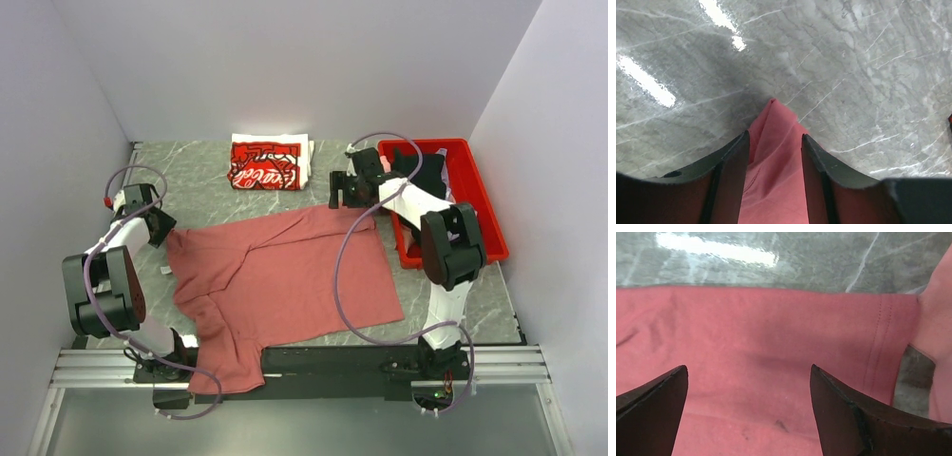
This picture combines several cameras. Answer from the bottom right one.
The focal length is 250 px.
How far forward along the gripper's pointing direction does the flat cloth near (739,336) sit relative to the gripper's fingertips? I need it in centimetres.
The flat cloth near (739,336): 4.9cm.
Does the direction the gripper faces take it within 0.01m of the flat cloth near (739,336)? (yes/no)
No.
